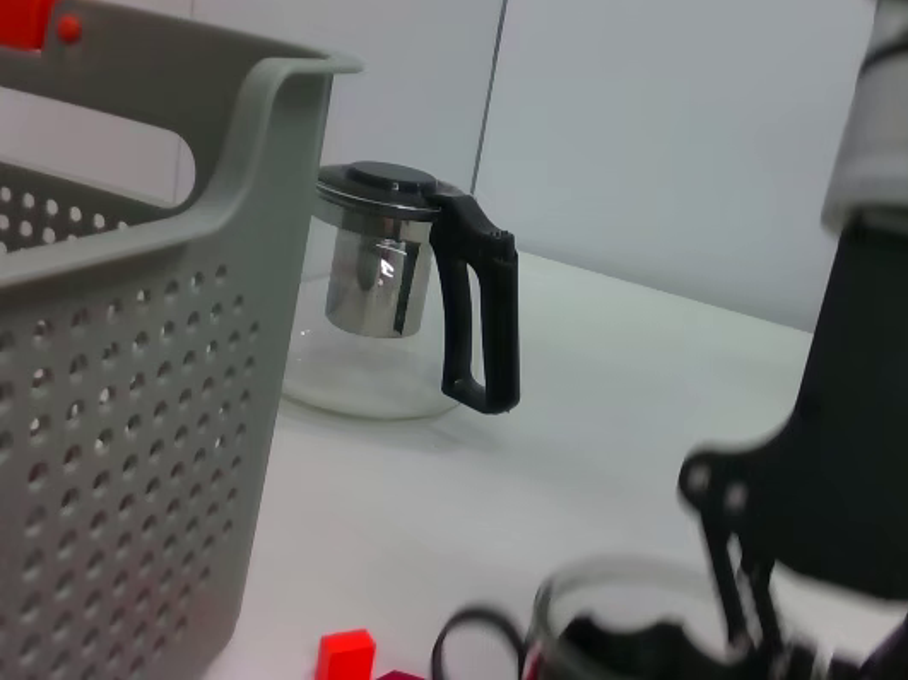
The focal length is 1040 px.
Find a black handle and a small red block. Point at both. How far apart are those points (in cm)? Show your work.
Black handle: pixel (465, 240), depth ~ 51.0 cm
Small red block: pixel (347, 653), depth ~ 33.4 cm
Gap across the image ~ 14.1 cm
Depth gap = 51.0 - 33.4 = 17.6 cm
Total distance = sqrt(gap across the image**2 + depth gap**2) = sqrt(14.1**2 + 17.6**2) = 22.6 cm
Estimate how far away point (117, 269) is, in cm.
22.1
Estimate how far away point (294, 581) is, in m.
0.392
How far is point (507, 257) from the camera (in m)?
0.507
